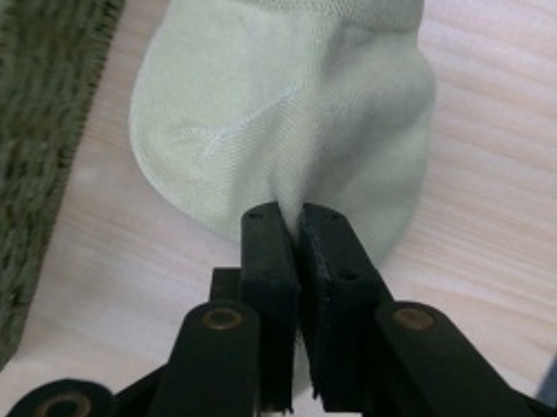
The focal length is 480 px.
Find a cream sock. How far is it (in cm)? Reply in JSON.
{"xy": [281, 109], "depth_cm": 11.9}
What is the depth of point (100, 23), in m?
0.160
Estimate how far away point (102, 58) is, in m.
0.173
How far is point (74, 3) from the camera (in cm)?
14.0
